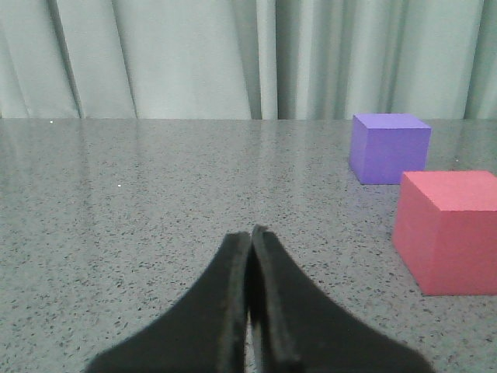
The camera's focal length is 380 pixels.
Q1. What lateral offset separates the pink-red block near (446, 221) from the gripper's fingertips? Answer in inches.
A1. right 4.5 inches

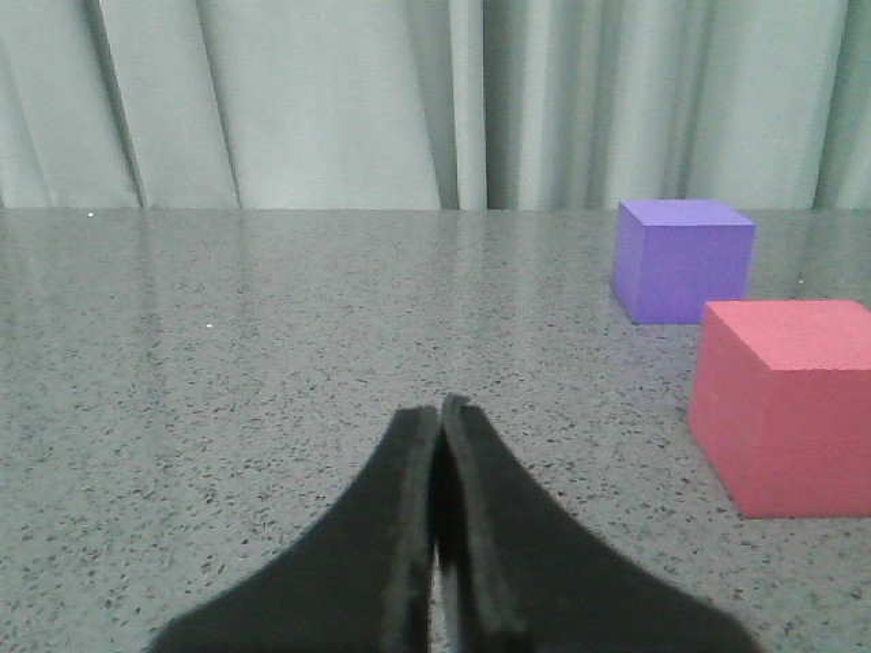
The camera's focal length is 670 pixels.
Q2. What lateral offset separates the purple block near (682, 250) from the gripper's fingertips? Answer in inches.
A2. right 5.5 inches

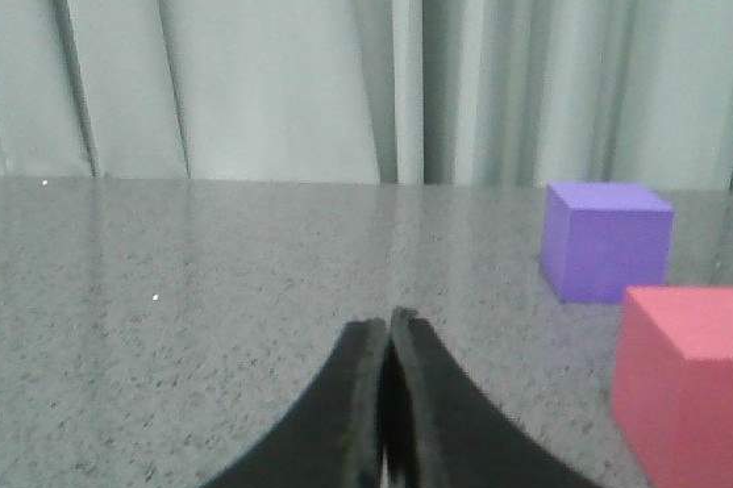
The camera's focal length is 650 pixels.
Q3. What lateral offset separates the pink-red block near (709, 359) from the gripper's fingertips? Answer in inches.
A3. right 4.5 inches

